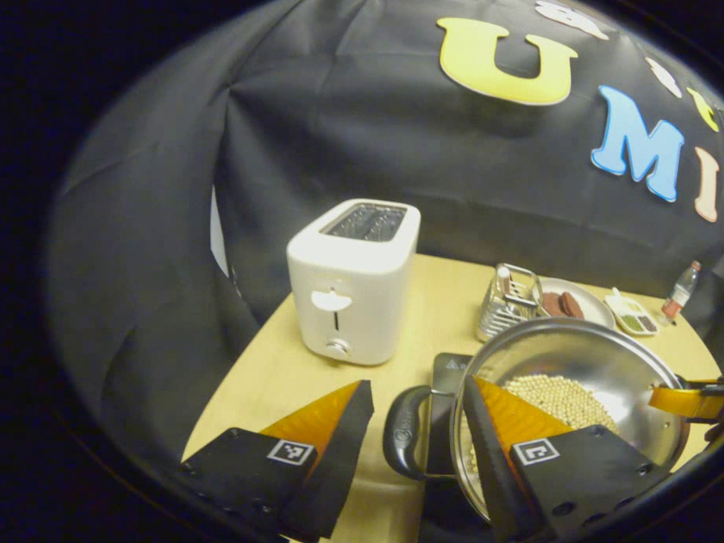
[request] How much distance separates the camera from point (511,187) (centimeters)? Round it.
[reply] 39 cm
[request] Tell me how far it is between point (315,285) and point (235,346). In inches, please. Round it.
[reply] 18 in
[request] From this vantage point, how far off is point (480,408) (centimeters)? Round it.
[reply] 9 cm
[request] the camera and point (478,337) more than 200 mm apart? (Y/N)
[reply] Y
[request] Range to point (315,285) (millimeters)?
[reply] 206 mm
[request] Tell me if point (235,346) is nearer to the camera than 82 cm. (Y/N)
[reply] Y
